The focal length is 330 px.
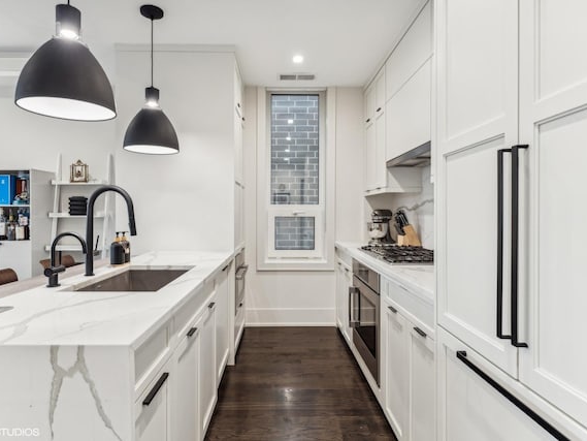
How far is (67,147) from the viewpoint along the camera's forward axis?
12.1 ft

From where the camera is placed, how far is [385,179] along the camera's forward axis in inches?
117

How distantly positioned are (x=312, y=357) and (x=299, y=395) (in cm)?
60

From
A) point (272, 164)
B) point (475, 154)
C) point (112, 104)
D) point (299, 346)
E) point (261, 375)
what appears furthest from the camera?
point (272, 164)

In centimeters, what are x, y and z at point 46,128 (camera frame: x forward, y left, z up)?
(365, 280, 104)

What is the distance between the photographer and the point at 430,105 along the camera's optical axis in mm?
2044

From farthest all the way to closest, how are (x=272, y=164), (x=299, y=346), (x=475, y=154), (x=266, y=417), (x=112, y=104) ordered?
1. (x=272, y=164)
2. (x=299, y=346)
3. (x=266, y=417)
4. (x=112, y=104)
5. (x=475, y=154)

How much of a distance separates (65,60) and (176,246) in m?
1.73

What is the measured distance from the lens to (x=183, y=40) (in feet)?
8.71

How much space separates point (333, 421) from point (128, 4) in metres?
3.02

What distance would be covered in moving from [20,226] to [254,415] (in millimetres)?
3142

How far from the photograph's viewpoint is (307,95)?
3789 mm

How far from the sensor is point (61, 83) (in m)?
1.28

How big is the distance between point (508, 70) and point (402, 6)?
1.74 meters

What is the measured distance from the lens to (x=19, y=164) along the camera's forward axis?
3.62 m

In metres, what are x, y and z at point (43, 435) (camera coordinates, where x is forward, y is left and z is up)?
(0.80, 0.62, -0.53)

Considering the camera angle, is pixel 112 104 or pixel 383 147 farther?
pixel 383 147

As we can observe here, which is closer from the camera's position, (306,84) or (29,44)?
(29,44)

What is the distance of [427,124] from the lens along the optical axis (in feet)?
6.87

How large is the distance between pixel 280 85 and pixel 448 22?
2.57m

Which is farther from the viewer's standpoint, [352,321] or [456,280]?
[352,321]

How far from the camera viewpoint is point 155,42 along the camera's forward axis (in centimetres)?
268

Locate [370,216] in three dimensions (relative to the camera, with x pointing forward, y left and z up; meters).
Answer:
(3.60, -0.84, 0.05)
